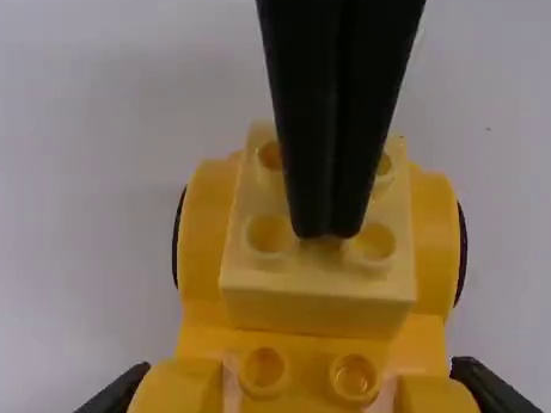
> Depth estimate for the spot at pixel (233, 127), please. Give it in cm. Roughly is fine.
It's roughly 15cm from the lens.
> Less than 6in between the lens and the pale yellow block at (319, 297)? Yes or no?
Yes
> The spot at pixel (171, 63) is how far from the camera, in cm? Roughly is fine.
Close to 17cm.
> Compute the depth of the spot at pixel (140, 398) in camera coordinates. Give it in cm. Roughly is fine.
It's roughly 7cm from the lens.
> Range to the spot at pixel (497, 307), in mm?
It's 112mm away.
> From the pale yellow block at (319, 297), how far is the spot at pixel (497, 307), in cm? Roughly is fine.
Roughly 6cm.
